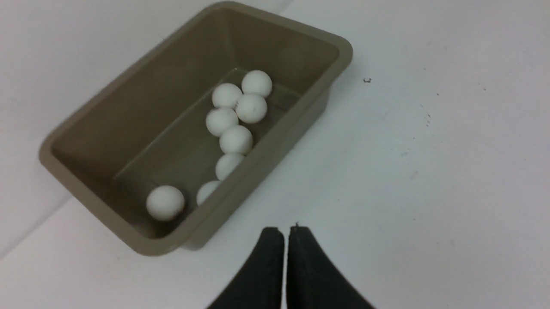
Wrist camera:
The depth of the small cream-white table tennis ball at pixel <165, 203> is 16.5 inches.
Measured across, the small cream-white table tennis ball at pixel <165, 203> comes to 1.6 inches.
